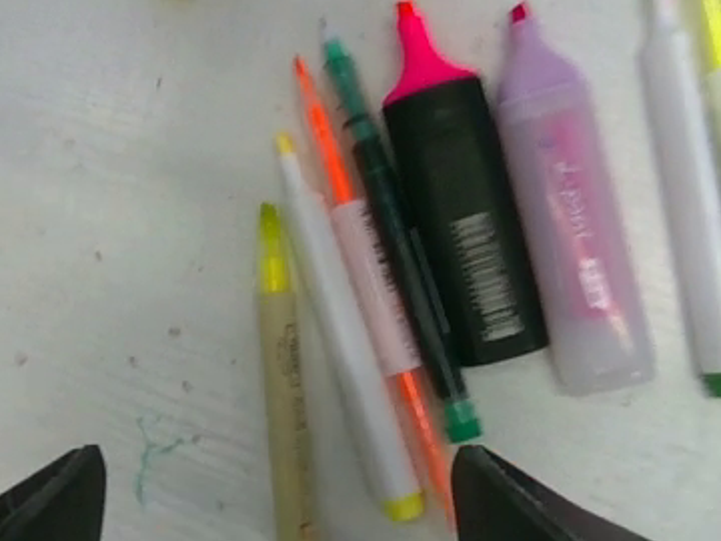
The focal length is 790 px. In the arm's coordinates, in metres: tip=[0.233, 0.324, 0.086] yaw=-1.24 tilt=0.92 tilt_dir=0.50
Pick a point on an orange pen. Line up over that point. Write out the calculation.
Orange pen: at (351, 217)
Going straight down, the gripper lands at: (337, 415)
Gap right in the picture ≈ 0.006 m
Gap up in the picture ≈ 0.054 m
Picture right, in the arm's axes = (cos(yaw), sin(yaw)) = (cos(-1.24), sin(-1.24)) = (0.325, -0.946)
Picture up, in the arm's axes = (-sin(yaw), cos(yaw)) = (0.946, 0.325)
Move = gap right × picture right + gap up × picture up = 0.006 × (0.325, -0.946) + 0.054 × (0.946, 0.325) = (0.053, 0.012) m
Target = tip + move = (0.233, 0.324) + (0.053, 0.012) = (0.286, 0.336) m
Distance to move = √(0.053² + 0.012²) = 0.054 m
Lined up before the move (within 0.02 m)? 0.054 ≥ 0.02, so no
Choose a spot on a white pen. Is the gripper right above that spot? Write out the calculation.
White pen: at (683, 147)
Going straight down, the gripper lands at: (337, 415)
Gap right in the picture ≈ 0.090 m
Gap up in the picture ≈ 0.068 m
Picture right, in the arm's axes = (cos(yaw), sin(yaw)) = (cos(-1.24), sin(-1.24)) = (0.325, -0.946)
Picture up, in the arm's axes = (-sin(yaw), cos(yaw)) = (0.946, 0.325)
Move = gap right × picture right + gap up × picture up = 0.090 × (0.325, -0.946) + 0.068 × (0.946, 0.325) = (0.094, -0.063) m
Target = tip + move = (0.233, 0.324) + (0.094, -0.063) = (0.327, 0.261) m
Distance to move = √(0.094² + (-0.063)²) = 0.113 m
Lined up (within 0.02 m)? 0.113 ≥ 0.02, so no
